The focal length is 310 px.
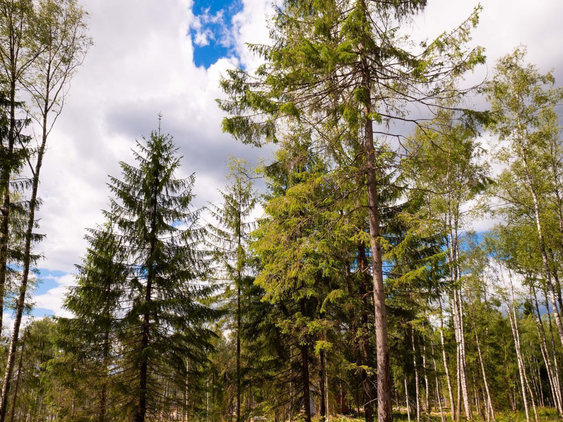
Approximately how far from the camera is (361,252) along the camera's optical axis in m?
10.3

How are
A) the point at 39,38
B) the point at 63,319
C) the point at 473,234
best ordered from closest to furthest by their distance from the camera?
the point at 63,319 < the point at 39,38 < the point at 473,234

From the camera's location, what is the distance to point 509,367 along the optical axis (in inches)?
1151

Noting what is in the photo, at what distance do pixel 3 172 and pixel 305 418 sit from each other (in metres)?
12.3

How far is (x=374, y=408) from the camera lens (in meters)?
10.8

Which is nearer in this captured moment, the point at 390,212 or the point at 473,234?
the point at 390,212

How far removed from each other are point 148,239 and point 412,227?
8.61 meters

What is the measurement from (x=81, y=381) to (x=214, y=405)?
749 centimetres

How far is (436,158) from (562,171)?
11.5m

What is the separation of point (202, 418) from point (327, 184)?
8.99 meters

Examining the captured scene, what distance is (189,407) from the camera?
992 centimetres

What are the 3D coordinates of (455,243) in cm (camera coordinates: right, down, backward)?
(739, 140, -1313)

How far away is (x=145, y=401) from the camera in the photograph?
950cm

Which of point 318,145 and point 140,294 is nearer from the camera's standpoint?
point 318,145

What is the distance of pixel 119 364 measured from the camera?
9993 mm

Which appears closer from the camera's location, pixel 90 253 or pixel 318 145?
pixel 318 145

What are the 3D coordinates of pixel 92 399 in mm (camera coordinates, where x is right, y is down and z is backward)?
(-6039, 6029, -10072)

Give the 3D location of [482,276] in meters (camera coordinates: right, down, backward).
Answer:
(11.65, 3.77, -17.81)

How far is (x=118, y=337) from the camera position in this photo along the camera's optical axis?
1014 centimetres

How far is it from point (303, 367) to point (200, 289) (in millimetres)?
4645

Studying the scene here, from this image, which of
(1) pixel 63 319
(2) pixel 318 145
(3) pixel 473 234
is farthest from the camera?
(3) pixel 473 234

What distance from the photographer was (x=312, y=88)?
7378 millimetres

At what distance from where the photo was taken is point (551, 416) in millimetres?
18819
